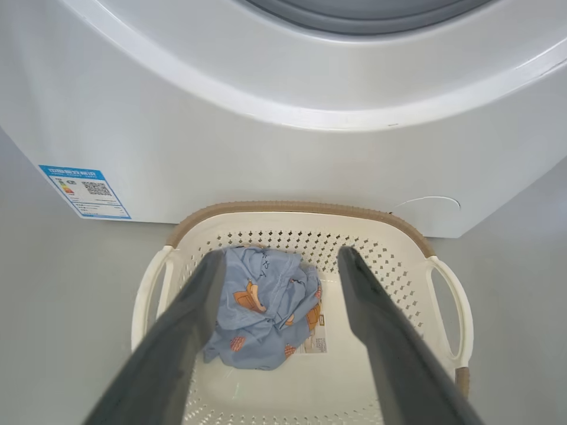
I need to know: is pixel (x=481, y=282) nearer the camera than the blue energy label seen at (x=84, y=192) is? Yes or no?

no

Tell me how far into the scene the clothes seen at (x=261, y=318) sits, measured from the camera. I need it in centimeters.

around 33 cm

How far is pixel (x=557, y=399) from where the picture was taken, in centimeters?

around 36 cm

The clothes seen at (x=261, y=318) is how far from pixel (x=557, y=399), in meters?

around 0.41 m

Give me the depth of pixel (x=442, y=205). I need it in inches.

around 15 in

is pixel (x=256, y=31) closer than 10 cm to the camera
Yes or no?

no

